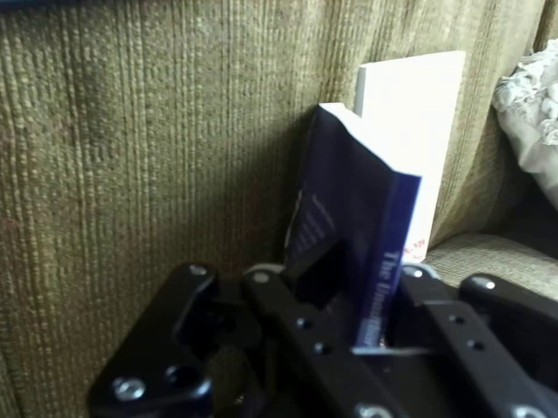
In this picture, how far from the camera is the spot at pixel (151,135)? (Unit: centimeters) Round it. 19 cm
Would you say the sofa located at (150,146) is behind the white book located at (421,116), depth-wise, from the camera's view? no
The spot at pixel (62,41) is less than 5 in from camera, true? no
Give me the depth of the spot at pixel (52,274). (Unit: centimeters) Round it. 18 cm
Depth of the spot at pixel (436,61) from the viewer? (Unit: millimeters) 314 mm
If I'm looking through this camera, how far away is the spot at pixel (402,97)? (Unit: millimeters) 295 mm
